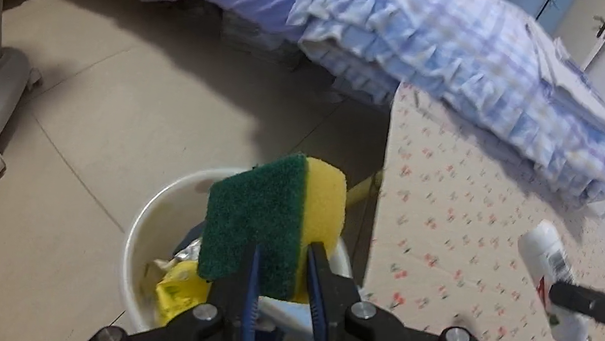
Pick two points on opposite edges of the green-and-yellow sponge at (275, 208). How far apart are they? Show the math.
True span ≈ 5.7 cm
Edge pixels: (262, 294), (284, 158)
Span in the image = sqrt((284 - 262)^2 + (294 - 158)^2) = 138 px
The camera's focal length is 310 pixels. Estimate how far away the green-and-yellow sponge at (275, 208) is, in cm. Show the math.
Distance from the camera = focal length * true span / span in the image = 310 * 5.7 / 138 = 12.8 cm
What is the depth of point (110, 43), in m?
0.808
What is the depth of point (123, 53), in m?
0.797
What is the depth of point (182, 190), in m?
0.254
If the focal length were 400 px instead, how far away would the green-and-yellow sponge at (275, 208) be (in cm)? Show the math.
Distance from the camera = focal length * true span / span in the image = 400 * 5.7 / 138 = 16.5 cm
